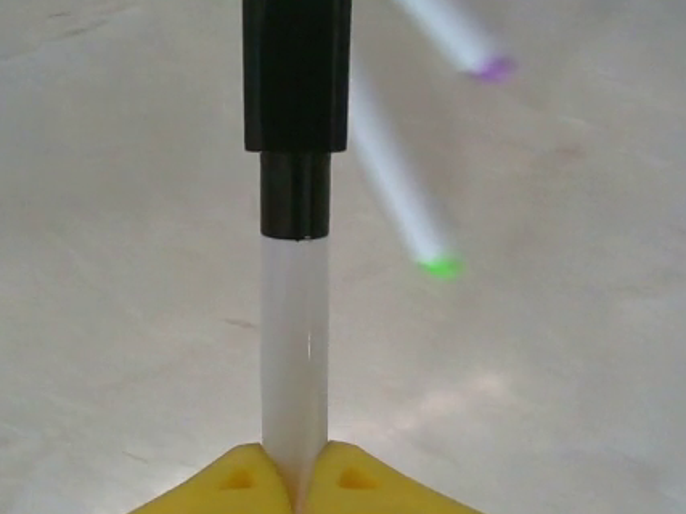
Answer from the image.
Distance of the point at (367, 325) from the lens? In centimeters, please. about 16.7 centimeters
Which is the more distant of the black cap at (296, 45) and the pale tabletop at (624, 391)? the pale tabletop
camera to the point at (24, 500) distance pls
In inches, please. about 5.9 inches
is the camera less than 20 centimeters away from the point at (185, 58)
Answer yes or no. yes
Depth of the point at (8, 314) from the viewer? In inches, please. about 5.6 inches
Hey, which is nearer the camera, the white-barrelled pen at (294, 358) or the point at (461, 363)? the white-barrelled pen at (294, 358)
